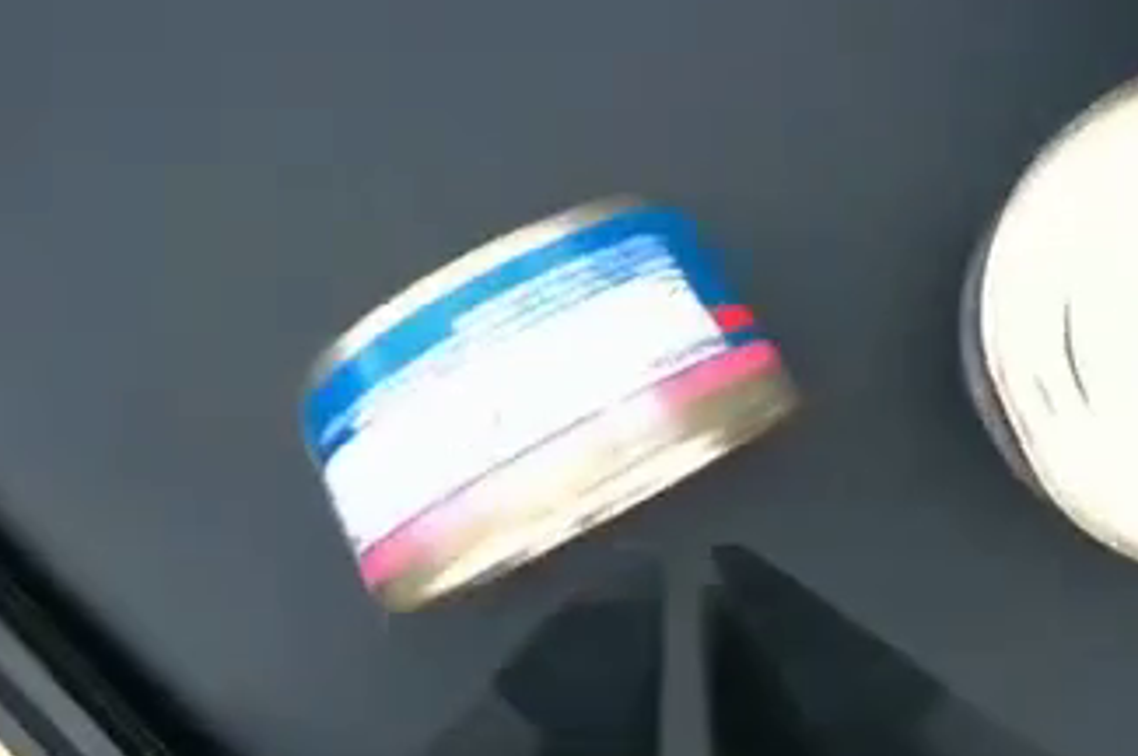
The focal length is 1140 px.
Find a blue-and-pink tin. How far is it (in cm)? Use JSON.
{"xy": [544, 404], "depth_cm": 17.2}
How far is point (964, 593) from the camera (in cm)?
24.0
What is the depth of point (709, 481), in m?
0.246
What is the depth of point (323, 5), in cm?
25.5
